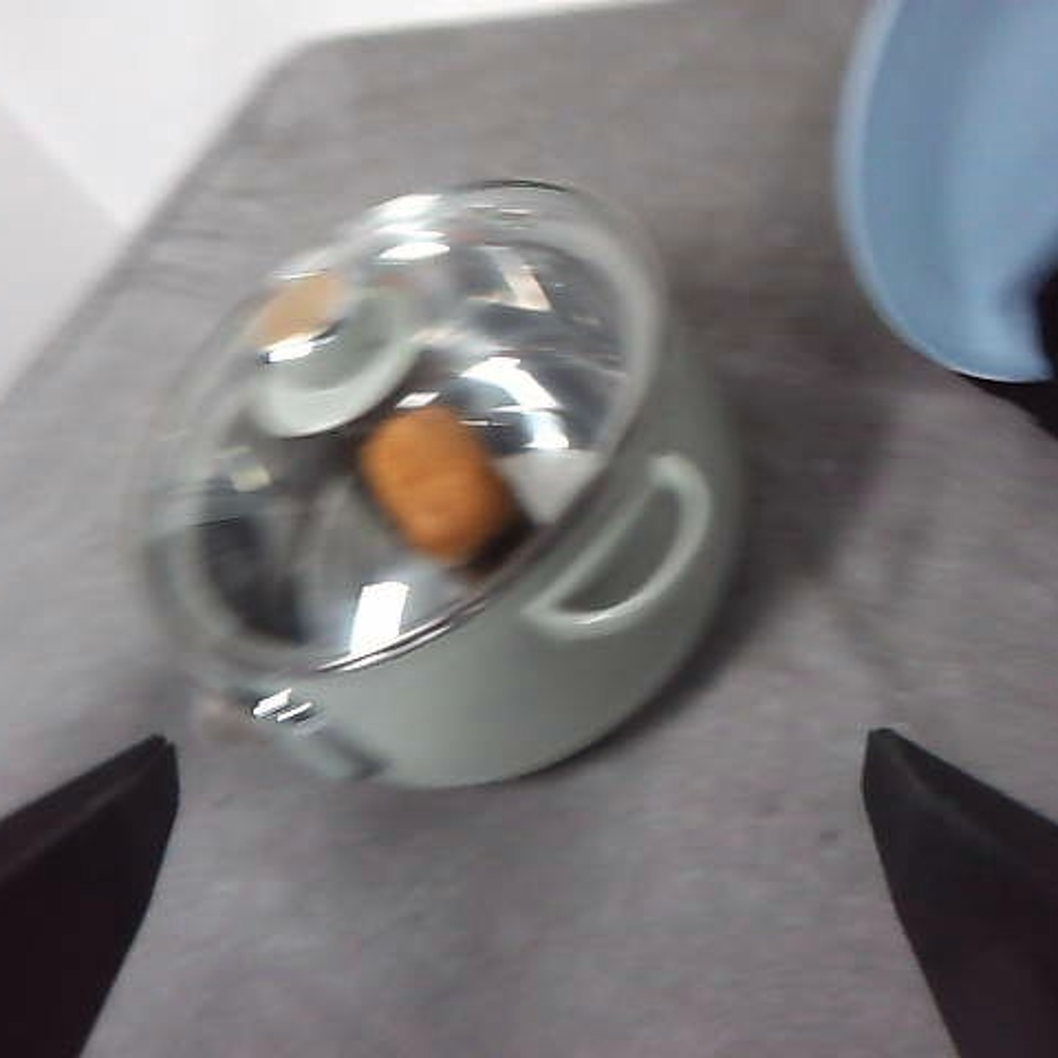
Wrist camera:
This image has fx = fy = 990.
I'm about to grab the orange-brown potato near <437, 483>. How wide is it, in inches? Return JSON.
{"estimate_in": 2.0}
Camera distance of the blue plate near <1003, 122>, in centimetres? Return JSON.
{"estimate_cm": 39.3}
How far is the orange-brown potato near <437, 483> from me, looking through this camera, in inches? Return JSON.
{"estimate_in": 16.8}
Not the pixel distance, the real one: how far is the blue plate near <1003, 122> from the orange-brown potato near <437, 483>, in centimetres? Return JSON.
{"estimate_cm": 26.7}
